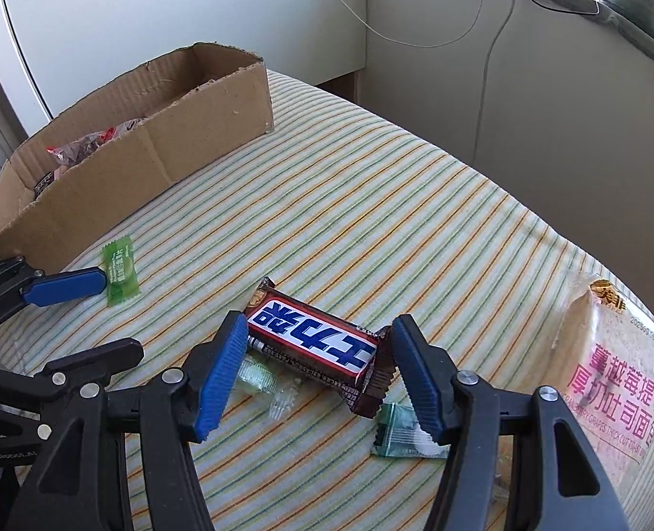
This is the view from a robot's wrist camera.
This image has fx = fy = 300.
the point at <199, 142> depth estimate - 0.185m
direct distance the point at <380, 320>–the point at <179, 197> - 0.160m
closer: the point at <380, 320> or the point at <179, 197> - the point at <380, 320>
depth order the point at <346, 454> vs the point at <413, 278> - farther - the point at <413, 278>
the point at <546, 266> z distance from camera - 0.152m
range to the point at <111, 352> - 0.108m
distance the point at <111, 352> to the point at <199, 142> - 0.151m
